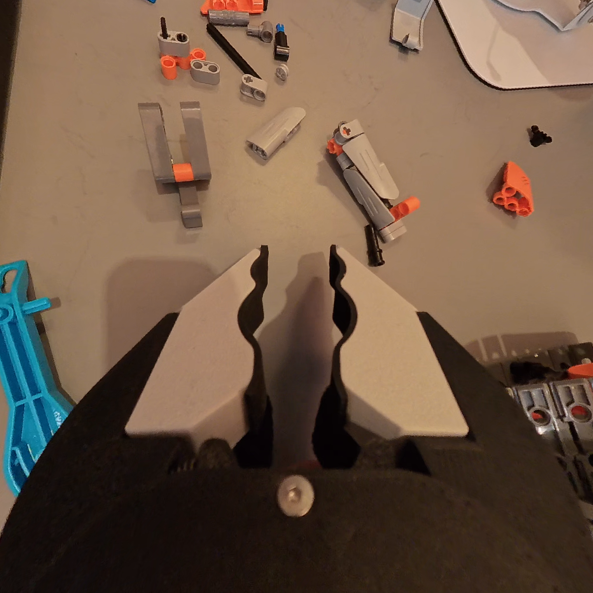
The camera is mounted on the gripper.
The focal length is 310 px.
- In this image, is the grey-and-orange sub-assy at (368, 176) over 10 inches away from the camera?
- nope
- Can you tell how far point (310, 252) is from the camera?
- 7 inches
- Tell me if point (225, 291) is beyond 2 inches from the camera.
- yep
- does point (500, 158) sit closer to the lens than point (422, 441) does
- nope
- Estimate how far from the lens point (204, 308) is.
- 4 inches
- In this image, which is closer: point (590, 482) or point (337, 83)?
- point (590, 482)
